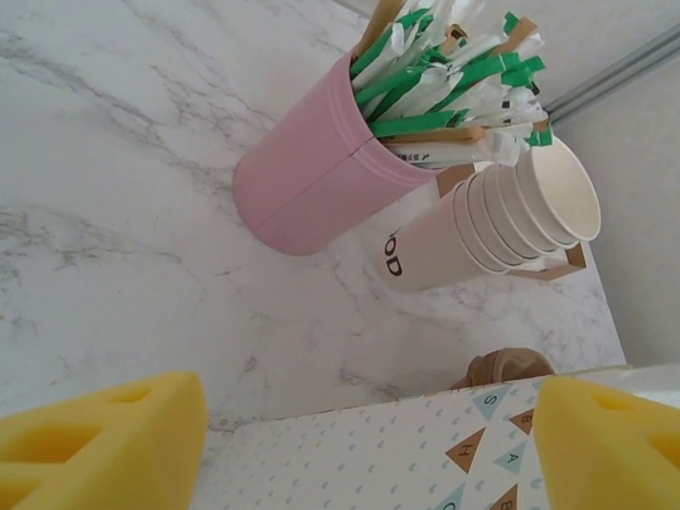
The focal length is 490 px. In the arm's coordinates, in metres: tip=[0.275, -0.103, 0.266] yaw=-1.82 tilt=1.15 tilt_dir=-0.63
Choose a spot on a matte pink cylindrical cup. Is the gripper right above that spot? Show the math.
Matte pink cylindrical cup: pixel (319, 173)
Where the gripper would land: (75, 471)
Offset right in the picture: about 0.078 m
Offset up in the picture: about 0.183 m
Picture right, in the arm's axes = (cos(yaw), sin(yaw)) = (cos(-1.82), sin(-1.82)) = (-0.247, -0.969)
Picture up, in the arm's axes = (-sin(yaw), cos(yaw)) = (0.969, -0.247)
Move = offset right * picture right + offset up * picture up = 0.078 * (-0.247, -0.969) + 0.183 * (0.969, -0.247) = (0.158, -0.121) m
New position = tip + move = (0.275, -0.103) + (0.158, -0.121) = (0.433, -0.224) m
Distance to move = sqrt(0.158^2 + (-0.121)^2) = 0.199 m
Lined up (within 0.02 m)? 0.199 >= 0.02, so no
